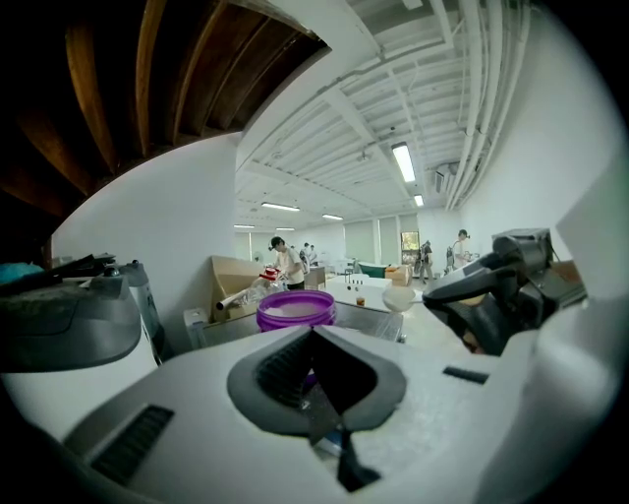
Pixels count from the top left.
**Question:** What's the depth to the scoop at pixel column 398, row 297? Round it.
**Answer:** around 17 centimeters

**Question:** depth of the tub at pixel column 296, row 307
Round it.
**Answer:** around 35 centimeters

**Question:** camera to the spot at column 201, row 294 distance pls
Round it.
**Answer:** around 116 centimeters

**Question:** Work out how far the spot at column 191, row 305 is from the camera's viewpoint. Round it.
**Answer:** around 108 centimeters

**Question:** Which has more distance from the camera: the spot at column 374, row 332 or the spot at column 239, row 134?
**Answer:** the spot at column 239, row 134

**Question:** Can you tell me which is farther away, the spot at column 393, row 237 or the spot at column 214, row 267?
**Answer:** the spot at column 393, row 237

